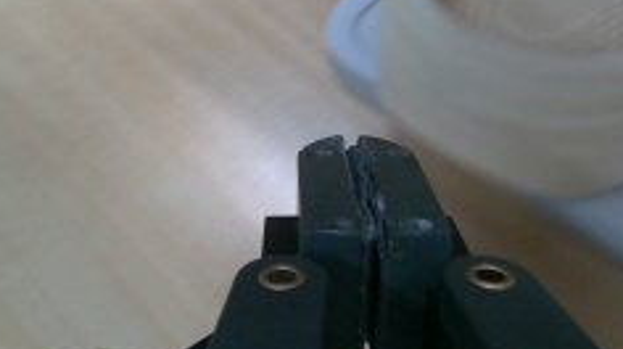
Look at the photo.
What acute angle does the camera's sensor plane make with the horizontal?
around 30°
